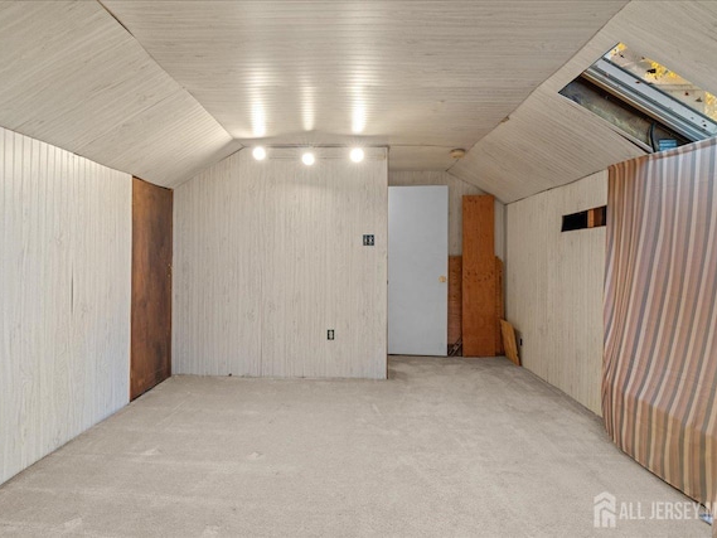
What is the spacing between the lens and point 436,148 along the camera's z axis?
15.8 ft

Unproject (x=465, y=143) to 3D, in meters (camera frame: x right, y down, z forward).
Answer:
(1.15, -1.35, 4.60)

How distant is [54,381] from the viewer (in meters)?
2.88

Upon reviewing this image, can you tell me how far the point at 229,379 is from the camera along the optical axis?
4.66 m

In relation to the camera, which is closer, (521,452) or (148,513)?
(148,513)

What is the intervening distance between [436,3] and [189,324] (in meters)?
4.06

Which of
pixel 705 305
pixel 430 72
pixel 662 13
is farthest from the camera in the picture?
pixel 430 72

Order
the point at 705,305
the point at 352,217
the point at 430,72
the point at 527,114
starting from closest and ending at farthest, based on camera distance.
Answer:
the point at 705,305 < the point at 430,72 < the point at 527,114 < the point at 352,217

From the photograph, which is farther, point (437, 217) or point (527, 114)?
point (437, 217)

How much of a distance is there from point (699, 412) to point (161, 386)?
174 inches

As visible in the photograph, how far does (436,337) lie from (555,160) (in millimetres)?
2871

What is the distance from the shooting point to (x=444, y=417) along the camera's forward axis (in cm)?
363

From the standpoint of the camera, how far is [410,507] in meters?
2.30

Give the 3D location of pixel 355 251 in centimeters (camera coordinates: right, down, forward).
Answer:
(-3, -20, 480)

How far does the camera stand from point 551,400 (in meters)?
4.09

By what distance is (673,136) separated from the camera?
294 centimetres

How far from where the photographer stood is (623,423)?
2.98m

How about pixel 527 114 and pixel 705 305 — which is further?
pixel 527 114

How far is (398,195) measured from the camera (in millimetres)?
5984

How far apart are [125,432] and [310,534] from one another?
75.6 inches

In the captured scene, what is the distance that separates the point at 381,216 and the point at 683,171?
276cm

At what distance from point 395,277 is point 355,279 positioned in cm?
128

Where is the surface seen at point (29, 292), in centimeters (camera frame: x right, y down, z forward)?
(-209, 15, 265)
